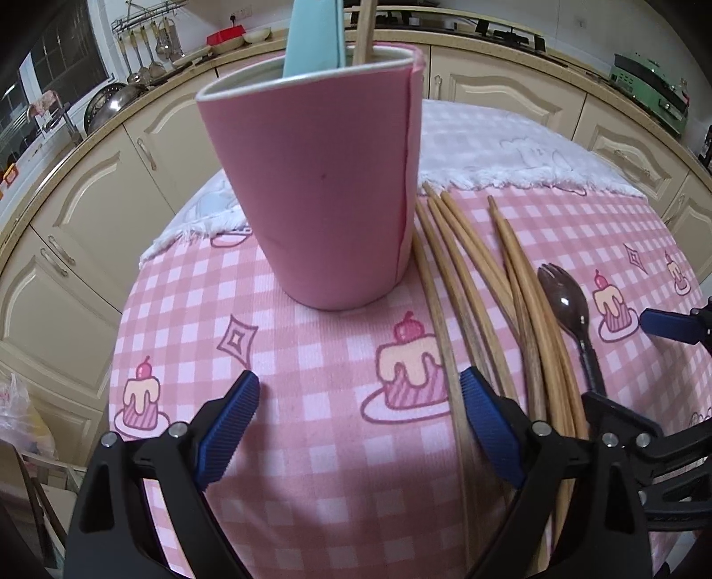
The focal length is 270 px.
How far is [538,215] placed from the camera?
16.5 centimetres

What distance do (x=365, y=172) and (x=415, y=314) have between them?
0.078 meters

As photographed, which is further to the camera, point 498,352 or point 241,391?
point 498,352

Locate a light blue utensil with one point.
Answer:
[313, 35]

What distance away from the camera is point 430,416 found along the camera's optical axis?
0.108m

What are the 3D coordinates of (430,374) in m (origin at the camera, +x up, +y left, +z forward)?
(-0.034, -0.033, 0.118)

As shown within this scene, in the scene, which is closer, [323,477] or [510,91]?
[323,477]

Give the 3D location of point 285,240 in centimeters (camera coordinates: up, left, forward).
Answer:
(2.2, 2.8, 9.9)

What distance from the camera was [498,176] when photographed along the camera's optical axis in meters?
0.184

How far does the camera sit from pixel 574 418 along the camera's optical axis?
9.0cm

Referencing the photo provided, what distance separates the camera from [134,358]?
5.10 inches

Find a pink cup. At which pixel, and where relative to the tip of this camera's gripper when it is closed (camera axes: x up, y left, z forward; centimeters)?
[320, 187], offset (6.8, 1.1, -5.4)

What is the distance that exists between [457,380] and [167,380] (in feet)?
0.503

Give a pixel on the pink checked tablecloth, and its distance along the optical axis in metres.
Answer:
(187,329), 0.138 metres

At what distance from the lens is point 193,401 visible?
0.380 feet

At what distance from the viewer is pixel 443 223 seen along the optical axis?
0.529ft

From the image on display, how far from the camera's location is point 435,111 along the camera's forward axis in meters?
0.256

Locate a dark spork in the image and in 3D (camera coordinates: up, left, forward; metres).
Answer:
(568, 306), at (-0.005, -0.121, 0.124)

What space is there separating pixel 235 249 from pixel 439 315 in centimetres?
13.2

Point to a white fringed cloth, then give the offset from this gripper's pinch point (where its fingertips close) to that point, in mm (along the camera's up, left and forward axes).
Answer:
(511, 148), offset (183, -150, 80)

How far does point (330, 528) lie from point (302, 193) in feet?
0.422

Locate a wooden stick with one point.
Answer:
(364,30)

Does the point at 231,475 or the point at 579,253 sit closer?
the point at 231,475
